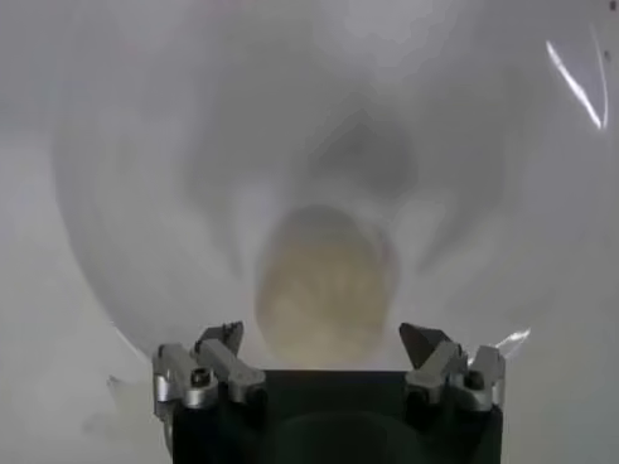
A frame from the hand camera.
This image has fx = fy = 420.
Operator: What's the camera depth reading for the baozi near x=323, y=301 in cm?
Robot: approx. 26.2 centimeters
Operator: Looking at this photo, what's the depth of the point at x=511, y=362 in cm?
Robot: approx. 28.3 centimeters
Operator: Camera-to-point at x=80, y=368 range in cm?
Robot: approx. 25.5 centimeters
